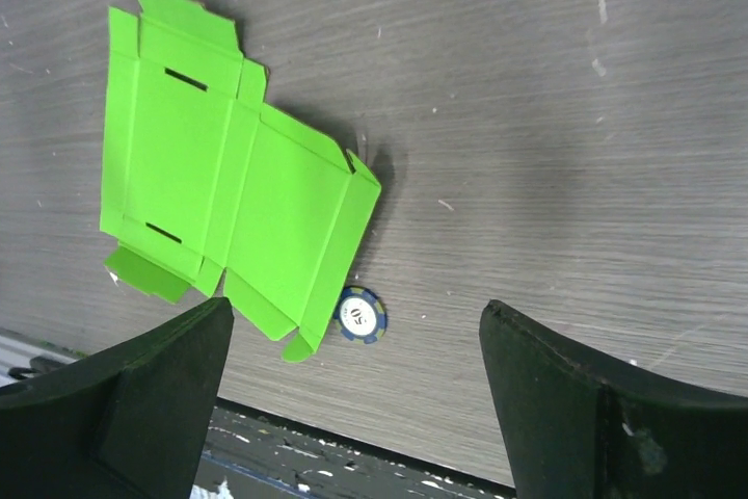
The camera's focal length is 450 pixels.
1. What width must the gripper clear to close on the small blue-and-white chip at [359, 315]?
3.7 centimeters.
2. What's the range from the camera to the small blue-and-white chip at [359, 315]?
29.3 centimeters.
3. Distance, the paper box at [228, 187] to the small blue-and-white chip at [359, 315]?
13.0 centimeters.
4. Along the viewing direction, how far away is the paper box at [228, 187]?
31.8 centimeters.
